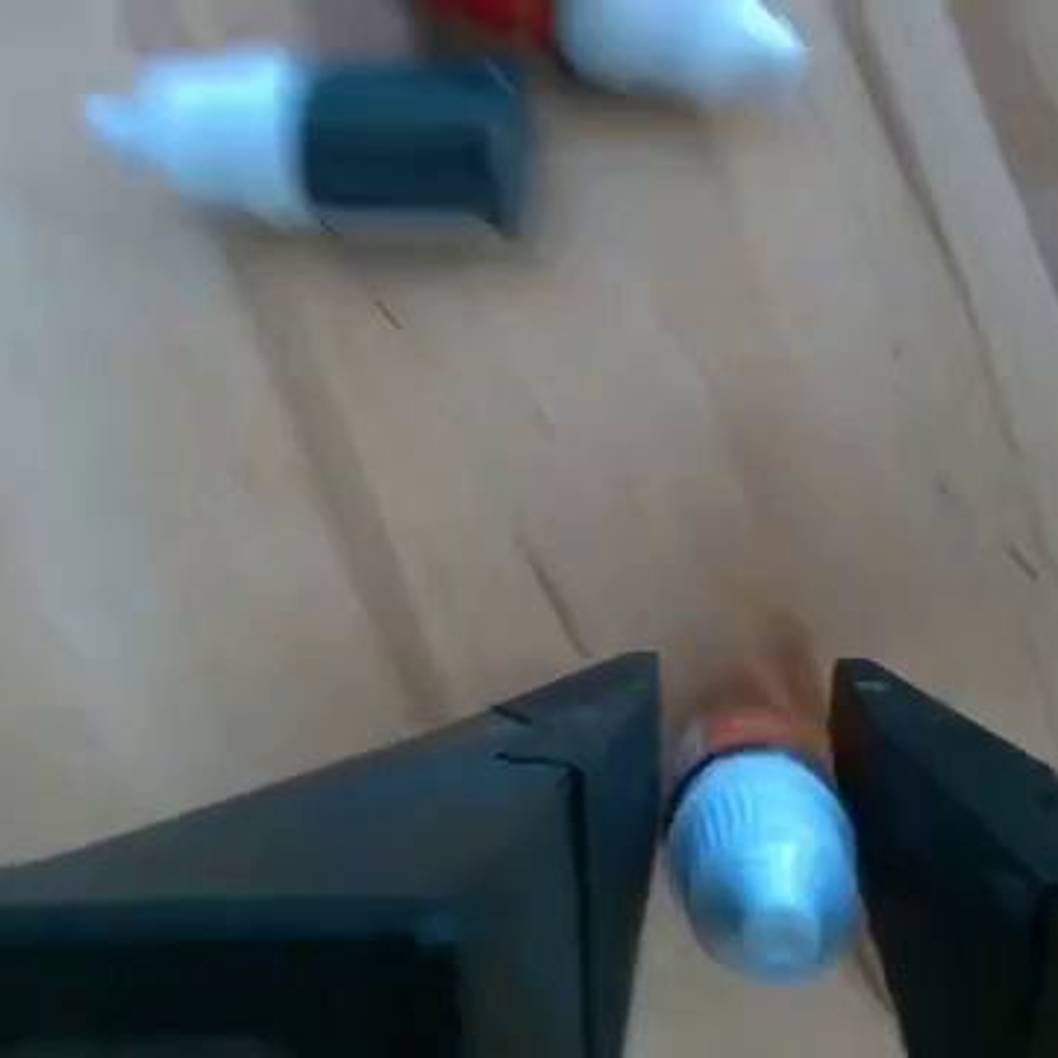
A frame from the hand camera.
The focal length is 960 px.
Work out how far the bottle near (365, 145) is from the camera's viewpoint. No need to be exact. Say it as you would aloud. Ten centimetres
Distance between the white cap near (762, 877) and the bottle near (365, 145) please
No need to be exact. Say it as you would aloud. Eight centimetres
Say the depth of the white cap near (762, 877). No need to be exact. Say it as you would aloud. Eight centimetres
